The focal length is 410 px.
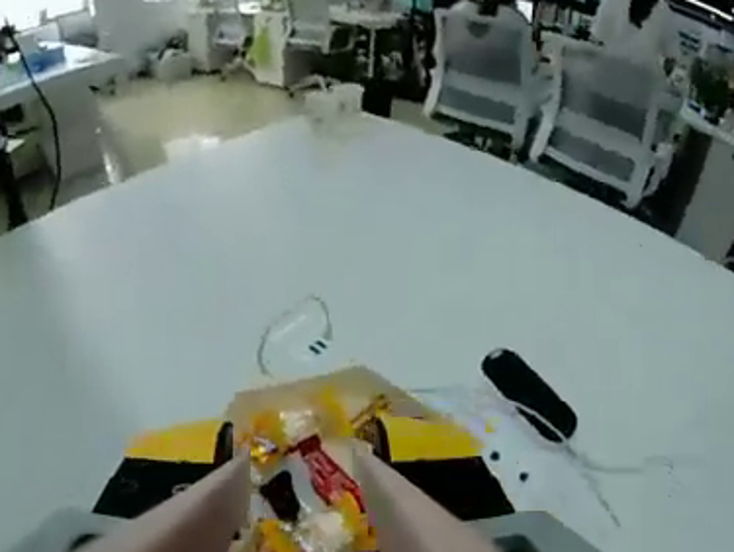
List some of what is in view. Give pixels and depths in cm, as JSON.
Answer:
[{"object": "counter", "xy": [161, 273], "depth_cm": 45.9}, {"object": "container", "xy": [308, 498], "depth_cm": 27.2}]

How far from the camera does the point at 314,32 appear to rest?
3.04 m

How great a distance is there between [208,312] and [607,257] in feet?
1.87

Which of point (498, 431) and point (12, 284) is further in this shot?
point (12, 284)

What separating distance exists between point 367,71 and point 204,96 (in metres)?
1.51

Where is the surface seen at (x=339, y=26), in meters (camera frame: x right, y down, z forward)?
(-0.170, -2.056, 2.982)

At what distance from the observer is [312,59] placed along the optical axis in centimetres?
340.2

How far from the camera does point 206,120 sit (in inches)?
111.73

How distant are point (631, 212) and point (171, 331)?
1.66m

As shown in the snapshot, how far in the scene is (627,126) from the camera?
4.105 feet

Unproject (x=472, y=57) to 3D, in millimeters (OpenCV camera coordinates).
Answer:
(496, -933, 1599)

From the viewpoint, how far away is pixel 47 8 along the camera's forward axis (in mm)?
2604

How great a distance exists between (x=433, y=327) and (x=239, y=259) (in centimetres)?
24.6

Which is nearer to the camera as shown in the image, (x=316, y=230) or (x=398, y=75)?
(x=316, y=230)

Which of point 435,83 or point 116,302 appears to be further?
point 435,83

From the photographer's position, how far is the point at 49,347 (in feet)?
1.13

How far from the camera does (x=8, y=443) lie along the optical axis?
0.25m

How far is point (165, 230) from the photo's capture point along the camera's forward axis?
1.715ft
